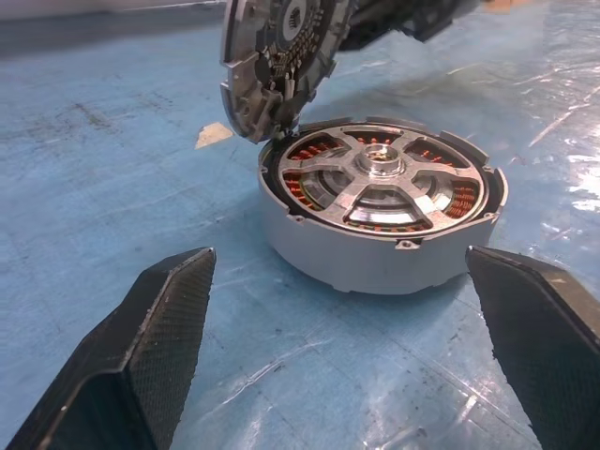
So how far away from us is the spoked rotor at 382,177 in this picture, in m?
0.136
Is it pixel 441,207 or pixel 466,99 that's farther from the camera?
pixel 466,99
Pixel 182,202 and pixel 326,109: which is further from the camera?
pixel 326,109
